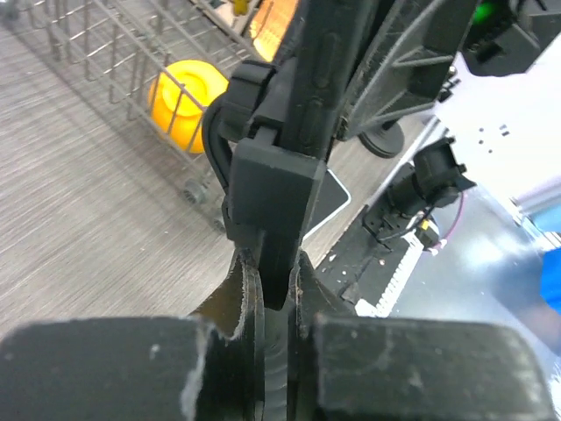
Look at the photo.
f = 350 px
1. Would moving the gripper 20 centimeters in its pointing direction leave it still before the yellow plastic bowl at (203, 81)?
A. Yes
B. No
A
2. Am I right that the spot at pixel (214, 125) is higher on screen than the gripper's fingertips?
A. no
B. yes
B
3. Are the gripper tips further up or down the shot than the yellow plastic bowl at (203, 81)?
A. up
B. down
B
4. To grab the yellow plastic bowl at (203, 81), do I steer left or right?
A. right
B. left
B
